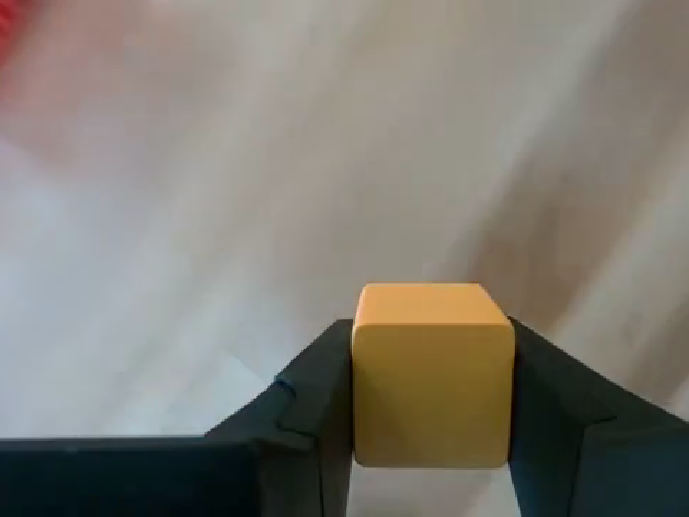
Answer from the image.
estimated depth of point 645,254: 5.8 inches
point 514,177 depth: 6.1 inches
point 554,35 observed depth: 6.0 inches
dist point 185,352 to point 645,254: 6.5 inches
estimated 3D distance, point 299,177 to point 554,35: 4.0 inches
